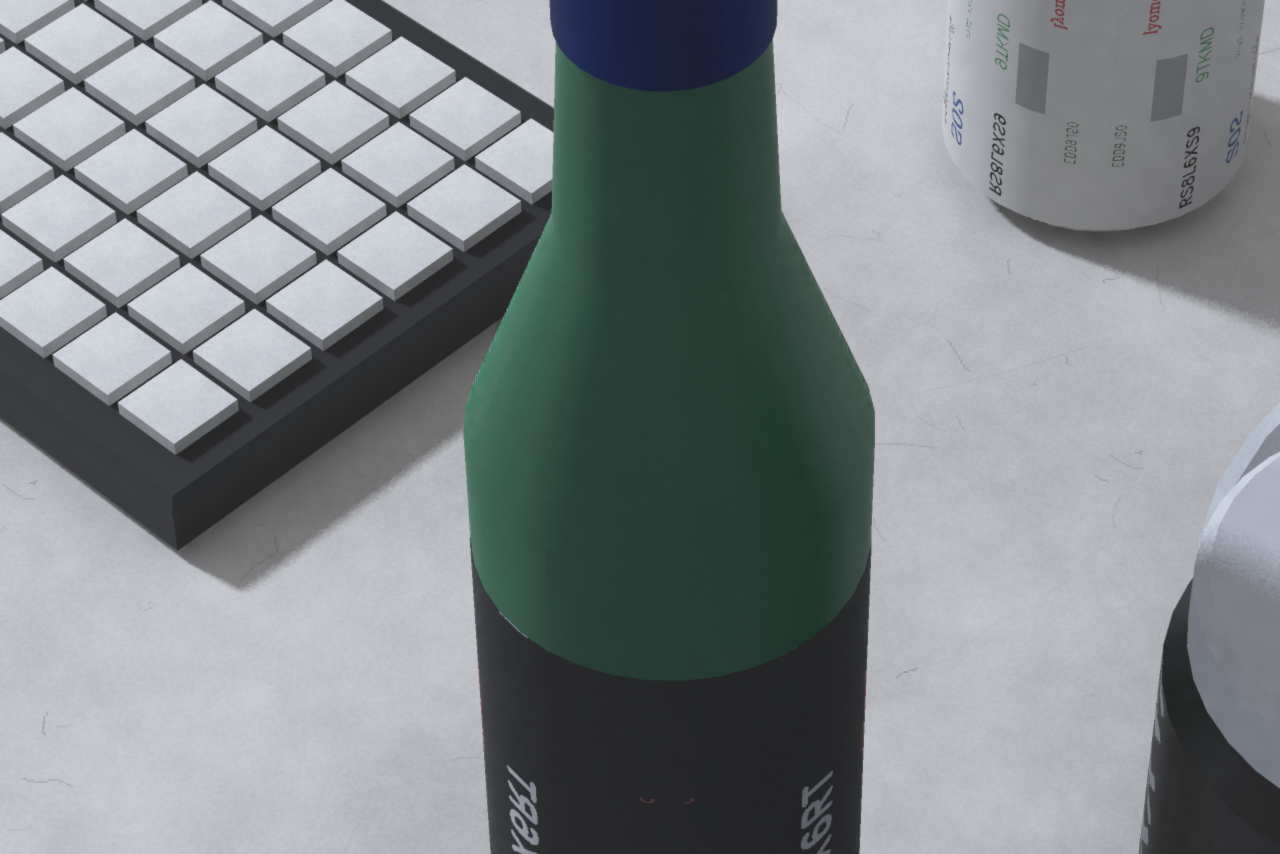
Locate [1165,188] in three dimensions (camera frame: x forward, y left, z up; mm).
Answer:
(799, -105, 48)

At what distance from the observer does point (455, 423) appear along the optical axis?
0.78 metres

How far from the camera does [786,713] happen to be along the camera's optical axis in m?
0.59

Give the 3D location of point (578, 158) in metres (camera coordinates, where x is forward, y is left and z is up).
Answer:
(0.534, 0.008, 0.036)

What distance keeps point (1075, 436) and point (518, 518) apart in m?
0.23

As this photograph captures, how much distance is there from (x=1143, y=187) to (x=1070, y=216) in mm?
16

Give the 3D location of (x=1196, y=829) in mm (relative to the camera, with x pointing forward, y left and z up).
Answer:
(553, -77, -56)

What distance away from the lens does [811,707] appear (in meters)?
0.59

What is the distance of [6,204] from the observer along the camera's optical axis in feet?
2.62

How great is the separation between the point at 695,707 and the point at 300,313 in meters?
0.21

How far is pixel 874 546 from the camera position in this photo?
0.75 metres

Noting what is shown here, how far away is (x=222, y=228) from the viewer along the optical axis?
2.600 feet

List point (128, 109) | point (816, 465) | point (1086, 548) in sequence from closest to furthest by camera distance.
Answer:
point (816, 465) → point (1086, 548) → point (128, 109)

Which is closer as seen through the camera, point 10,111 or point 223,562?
point 223,562

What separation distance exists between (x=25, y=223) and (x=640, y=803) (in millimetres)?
249

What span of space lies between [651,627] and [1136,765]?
17.1cm

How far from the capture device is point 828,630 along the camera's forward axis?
587mm

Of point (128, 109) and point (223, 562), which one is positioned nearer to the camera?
point (223, 562)

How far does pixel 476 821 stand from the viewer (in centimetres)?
70.8

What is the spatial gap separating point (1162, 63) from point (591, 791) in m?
0.24

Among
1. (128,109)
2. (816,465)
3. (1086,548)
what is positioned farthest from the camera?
(128,109)

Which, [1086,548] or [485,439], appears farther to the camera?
[1086,548]

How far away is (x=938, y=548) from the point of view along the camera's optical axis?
0.75 m
